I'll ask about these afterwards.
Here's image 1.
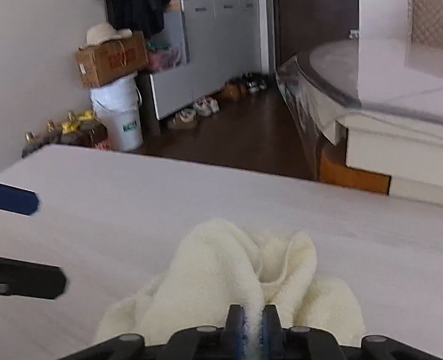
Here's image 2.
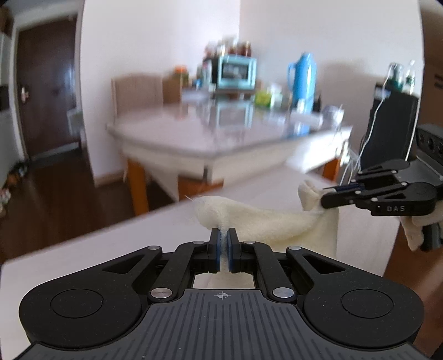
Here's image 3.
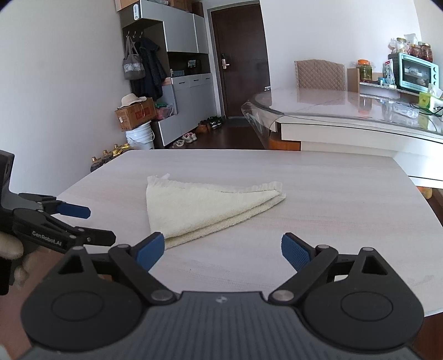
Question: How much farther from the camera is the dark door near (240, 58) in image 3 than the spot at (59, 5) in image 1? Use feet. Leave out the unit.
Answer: 4.1

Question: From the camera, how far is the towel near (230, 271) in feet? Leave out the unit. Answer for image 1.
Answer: 0.6

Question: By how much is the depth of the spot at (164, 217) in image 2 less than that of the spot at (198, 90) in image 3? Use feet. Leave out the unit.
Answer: 8.3

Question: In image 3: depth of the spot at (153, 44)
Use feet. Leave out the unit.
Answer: 6.7

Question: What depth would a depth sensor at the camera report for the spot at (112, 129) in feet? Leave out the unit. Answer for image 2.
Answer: 2.0

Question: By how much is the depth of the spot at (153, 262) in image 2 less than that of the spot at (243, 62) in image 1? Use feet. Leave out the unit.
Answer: 10.2

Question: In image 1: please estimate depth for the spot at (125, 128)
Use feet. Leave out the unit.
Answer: 7.2

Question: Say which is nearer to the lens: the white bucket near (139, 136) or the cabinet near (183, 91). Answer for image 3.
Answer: white bucket

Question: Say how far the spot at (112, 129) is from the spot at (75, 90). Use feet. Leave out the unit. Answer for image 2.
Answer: 8.9

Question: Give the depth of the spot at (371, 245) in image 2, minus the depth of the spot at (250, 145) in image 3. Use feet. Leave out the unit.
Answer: -6.8

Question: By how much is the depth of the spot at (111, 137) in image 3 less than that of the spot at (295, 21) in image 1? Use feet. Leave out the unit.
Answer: 4.2

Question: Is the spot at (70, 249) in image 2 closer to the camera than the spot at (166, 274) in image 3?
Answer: No.

